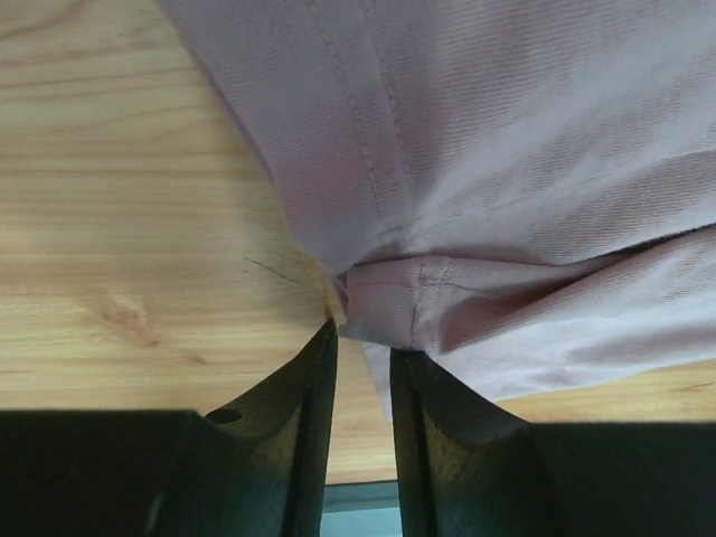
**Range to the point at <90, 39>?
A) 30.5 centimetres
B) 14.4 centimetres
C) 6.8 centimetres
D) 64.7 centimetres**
C)

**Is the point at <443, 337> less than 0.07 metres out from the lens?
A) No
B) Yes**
A)

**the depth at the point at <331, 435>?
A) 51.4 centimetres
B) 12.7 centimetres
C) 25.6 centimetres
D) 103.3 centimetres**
C)

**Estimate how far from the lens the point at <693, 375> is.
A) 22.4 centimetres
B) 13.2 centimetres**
A)

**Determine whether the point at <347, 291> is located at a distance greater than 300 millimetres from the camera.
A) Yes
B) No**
B)

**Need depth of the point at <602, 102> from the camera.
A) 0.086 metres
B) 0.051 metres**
A)

